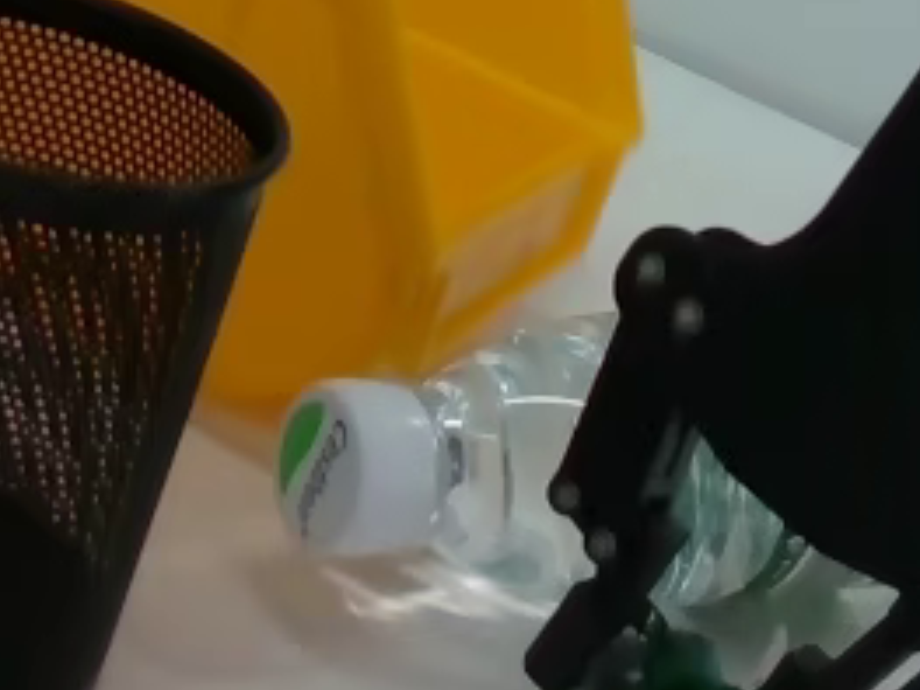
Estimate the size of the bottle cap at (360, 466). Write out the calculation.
Physical span ≈ 3.0 cm
Edge pixels: (360, 383), (360, 555)
Span in the image = 555 − 383 = 172 px
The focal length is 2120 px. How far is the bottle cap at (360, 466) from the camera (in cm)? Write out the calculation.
Depth = focal length × physical span ÷ span in the image = 2120 × 3.0 ÷ 172 = 37.0 cm
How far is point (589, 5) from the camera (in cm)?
54.7
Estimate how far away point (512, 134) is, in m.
0.550
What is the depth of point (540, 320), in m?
0.572
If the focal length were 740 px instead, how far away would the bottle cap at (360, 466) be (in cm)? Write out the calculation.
Depth = focal length × physical span ÷ span in the image = 740 × 3.0 ÷ 172 = 12.9 cm
